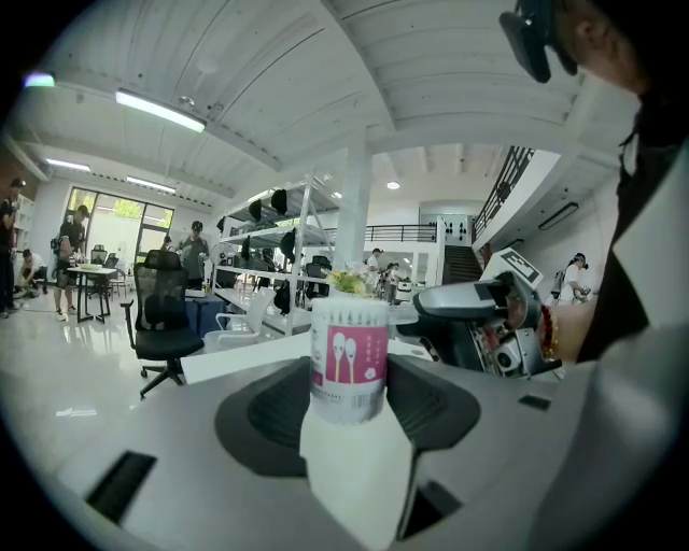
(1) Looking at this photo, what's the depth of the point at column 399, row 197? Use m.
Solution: Around 6.85 meters
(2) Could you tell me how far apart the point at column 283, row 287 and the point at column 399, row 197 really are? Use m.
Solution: Around 7.46 meters
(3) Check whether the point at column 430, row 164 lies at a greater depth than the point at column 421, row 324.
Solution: Yes
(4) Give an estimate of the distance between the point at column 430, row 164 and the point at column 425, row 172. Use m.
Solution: Around 0.61 meters
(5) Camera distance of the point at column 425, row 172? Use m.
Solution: Around 5.82 meters
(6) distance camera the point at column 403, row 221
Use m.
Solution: Around 6.94 meters
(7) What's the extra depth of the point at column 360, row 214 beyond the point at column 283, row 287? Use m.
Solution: Around 0.34 meters
